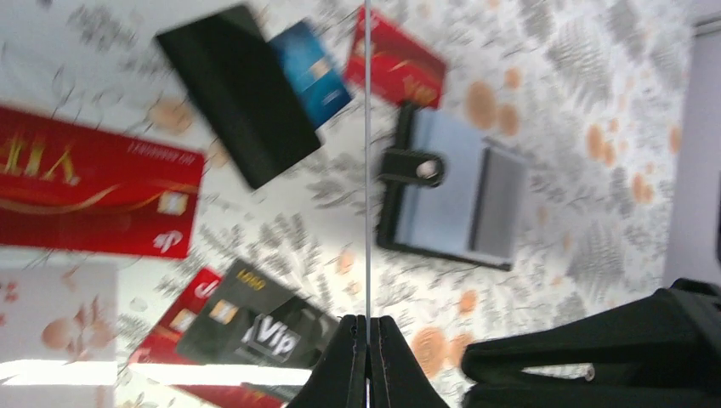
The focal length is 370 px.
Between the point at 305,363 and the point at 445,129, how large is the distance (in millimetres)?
179

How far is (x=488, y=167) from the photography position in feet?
0.980

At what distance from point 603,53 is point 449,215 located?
0.339m

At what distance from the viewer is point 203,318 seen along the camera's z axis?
18.3 cm

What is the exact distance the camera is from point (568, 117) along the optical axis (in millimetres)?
392

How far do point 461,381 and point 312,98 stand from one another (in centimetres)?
24.9

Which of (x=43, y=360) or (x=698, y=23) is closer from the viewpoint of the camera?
(x=43, y=360)

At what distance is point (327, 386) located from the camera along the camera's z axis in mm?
60

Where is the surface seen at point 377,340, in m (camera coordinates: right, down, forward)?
(0.003, 0.029, 0.078)

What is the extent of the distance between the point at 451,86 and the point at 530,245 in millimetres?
174

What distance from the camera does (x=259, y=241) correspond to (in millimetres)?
199

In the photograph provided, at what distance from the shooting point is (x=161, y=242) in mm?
172

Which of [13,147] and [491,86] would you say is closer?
[13,147]

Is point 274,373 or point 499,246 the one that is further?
point 499,246

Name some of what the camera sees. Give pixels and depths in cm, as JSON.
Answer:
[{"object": "thin card", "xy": [366, 170], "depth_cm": 23.8}, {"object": "card holder", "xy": [454, 191], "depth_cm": 26.9}, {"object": "Vip card", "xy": [256, 319], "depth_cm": 19.8}]

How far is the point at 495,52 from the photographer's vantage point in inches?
12.41

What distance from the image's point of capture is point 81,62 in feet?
0.501

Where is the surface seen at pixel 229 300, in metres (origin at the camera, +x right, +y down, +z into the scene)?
(-0.068, 0.051, 0.190)
